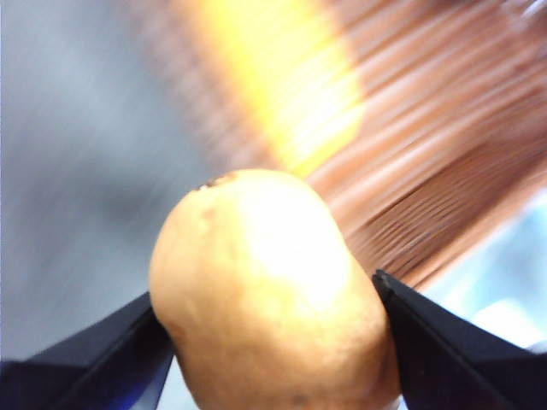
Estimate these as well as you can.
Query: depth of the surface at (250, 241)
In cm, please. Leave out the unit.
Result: 8.2
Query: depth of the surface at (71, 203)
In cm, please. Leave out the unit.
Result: 29.8
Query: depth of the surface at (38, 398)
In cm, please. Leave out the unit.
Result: 6.3
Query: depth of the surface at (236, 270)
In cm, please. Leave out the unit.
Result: 8.1
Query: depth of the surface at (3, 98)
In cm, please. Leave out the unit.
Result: 30.5
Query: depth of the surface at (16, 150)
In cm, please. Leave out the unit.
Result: 29.6
